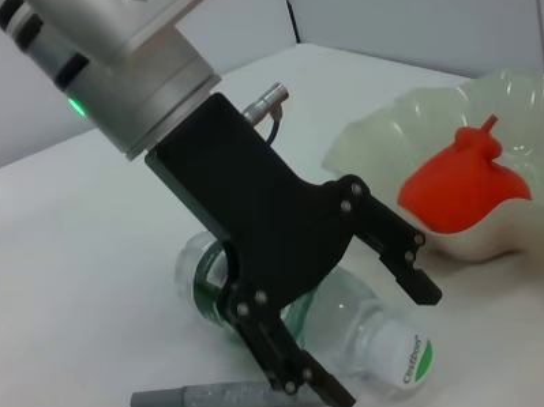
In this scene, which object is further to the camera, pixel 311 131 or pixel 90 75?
pixel 311 131

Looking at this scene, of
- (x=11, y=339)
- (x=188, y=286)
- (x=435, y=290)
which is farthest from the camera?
(x=11, y=339)

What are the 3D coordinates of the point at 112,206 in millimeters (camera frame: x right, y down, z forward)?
(-140, 2, 736)

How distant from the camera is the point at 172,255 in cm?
62.7

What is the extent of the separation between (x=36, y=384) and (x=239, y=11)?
1.929ft

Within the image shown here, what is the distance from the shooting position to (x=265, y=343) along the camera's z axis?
361 mm

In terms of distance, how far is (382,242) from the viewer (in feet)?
1.305

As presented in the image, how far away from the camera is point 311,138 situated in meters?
0.758

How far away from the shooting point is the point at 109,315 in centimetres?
57.4

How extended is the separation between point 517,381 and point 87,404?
0.800 feet

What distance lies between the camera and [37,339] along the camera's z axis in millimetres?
572

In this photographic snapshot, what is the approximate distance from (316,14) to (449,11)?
0.233 meters

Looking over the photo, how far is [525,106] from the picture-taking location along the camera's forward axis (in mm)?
608

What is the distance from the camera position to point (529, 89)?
0.609 metres

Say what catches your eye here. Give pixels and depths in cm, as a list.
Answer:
- cap (405, 357): 39.7 cm

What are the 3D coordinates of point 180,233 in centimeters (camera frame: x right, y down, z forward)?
(-7.2, 2.4, 65.6)

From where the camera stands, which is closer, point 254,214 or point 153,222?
point 254,214

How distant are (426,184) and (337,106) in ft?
1.034
